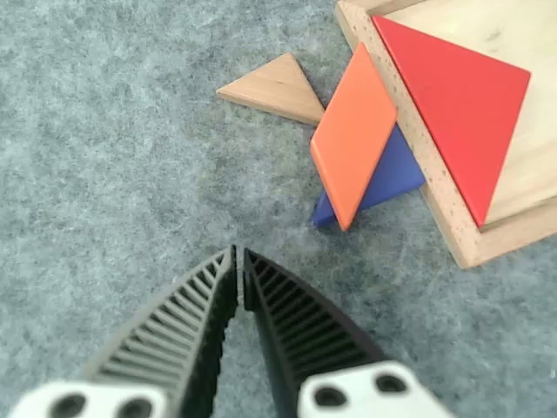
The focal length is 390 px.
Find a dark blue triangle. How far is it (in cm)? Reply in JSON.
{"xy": [397, 176], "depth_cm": 13.4}
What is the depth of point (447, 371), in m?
0.135
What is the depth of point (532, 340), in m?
0.137
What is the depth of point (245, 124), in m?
0.145
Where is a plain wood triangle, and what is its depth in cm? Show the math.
Location: (277, 89)
Opposite edges: (267, 112), (283, 54)
Apparent size = sqrt((283 - 267)**2 + (112 - 54)**2) = 60 px
Physical size ~ 2.2 cm
Distance = focal length * physical size / apparent size = 390 * 2.2 / 60 = 14.3 cm
